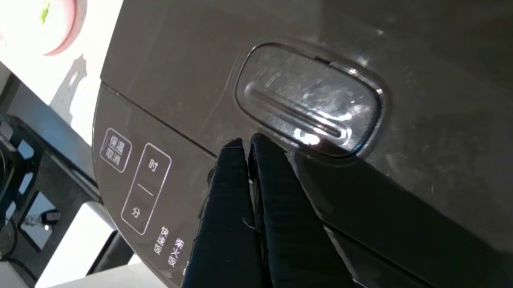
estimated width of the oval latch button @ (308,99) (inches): 1.2
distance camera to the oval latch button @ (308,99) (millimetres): 145
